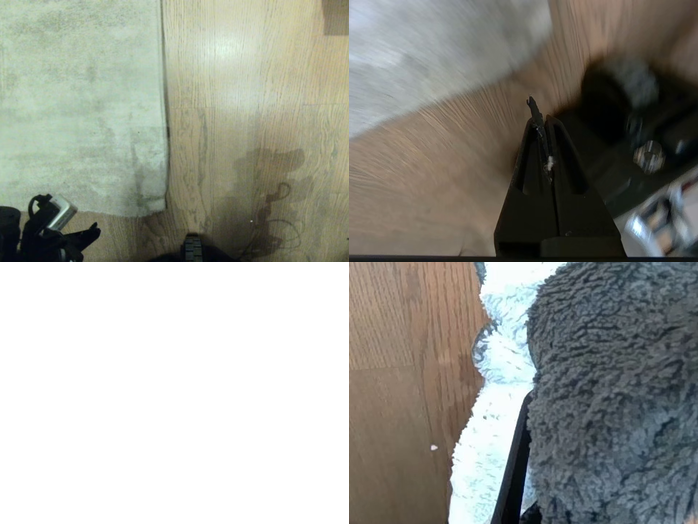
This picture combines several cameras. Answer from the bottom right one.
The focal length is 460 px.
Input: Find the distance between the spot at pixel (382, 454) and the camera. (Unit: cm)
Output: 51.3 cm
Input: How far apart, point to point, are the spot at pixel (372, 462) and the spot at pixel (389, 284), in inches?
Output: 7.9 in
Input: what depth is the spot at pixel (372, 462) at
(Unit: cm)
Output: 51.7 cm
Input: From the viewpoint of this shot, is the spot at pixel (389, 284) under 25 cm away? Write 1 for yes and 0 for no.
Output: 0
